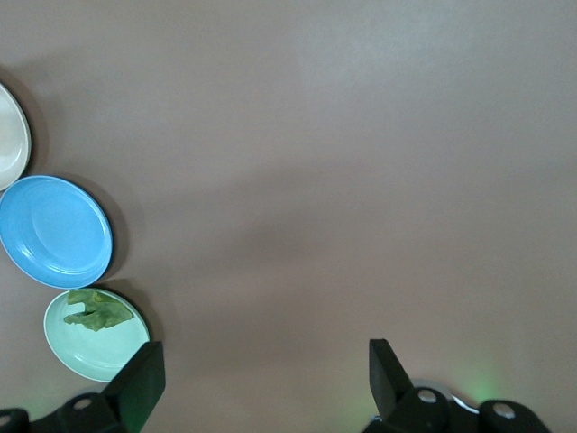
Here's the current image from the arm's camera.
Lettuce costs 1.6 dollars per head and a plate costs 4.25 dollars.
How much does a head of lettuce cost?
1.6 dollars
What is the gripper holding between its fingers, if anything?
Nothing
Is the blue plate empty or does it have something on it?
It is empty
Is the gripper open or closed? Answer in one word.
Open
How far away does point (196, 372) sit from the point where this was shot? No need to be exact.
652 mm.
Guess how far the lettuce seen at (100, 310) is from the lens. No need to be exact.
610 mm.
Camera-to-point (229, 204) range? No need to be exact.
543 mm.
